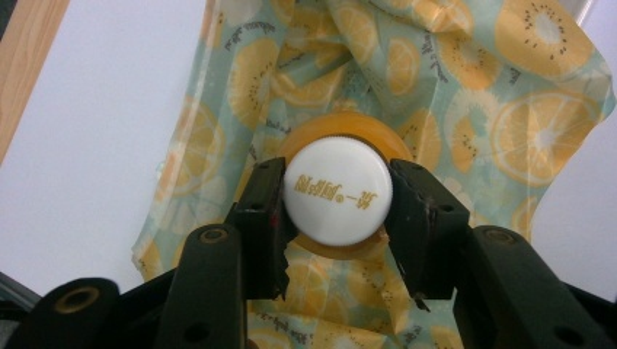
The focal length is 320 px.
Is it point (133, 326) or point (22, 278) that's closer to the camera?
point (133, 326)

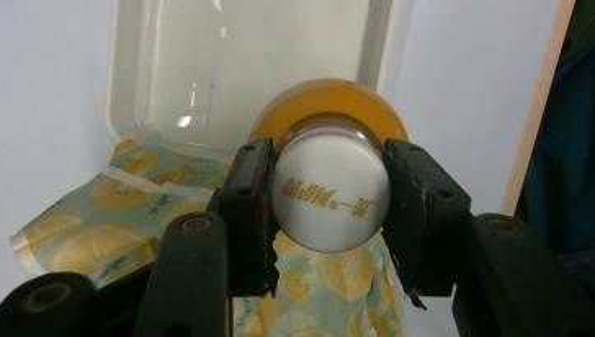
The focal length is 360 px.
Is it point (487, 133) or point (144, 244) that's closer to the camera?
point (144, 244)

